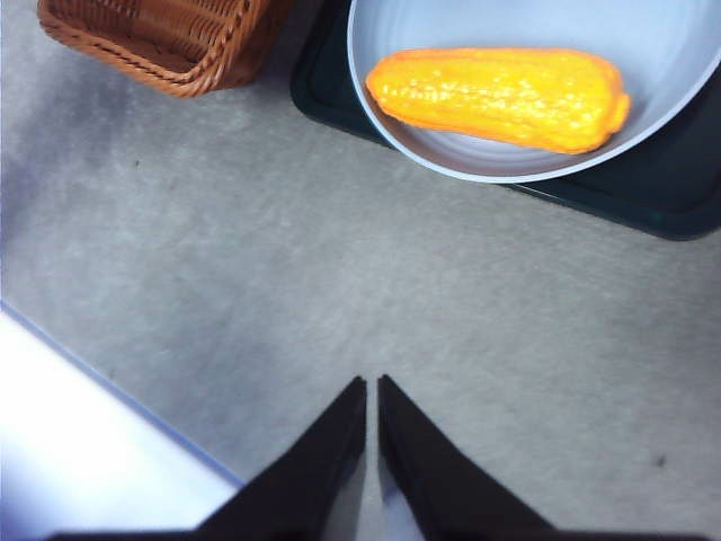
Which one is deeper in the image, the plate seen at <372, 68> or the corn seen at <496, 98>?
The plate
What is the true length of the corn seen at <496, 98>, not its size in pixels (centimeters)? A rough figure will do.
14 cm
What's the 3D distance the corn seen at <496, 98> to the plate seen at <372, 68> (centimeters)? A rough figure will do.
9 cm
